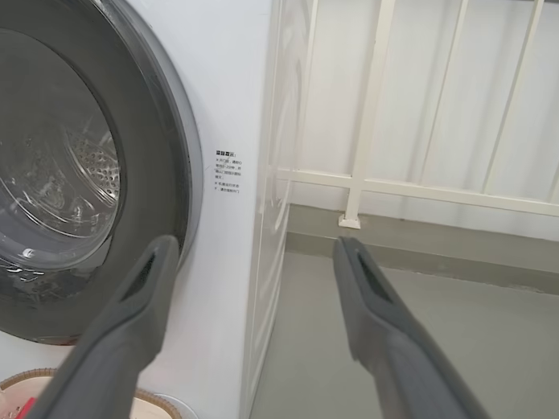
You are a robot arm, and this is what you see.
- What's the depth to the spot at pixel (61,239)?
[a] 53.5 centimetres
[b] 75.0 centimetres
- a
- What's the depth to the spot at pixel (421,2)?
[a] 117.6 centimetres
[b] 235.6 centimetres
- a
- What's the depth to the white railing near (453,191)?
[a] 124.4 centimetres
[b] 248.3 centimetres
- a
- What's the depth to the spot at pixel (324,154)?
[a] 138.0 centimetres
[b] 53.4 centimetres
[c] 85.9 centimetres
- a
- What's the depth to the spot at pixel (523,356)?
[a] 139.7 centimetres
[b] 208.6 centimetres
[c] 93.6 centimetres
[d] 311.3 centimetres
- c
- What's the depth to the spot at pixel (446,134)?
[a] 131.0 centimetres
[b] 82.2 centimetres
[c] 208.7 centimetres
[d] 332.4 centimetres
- a
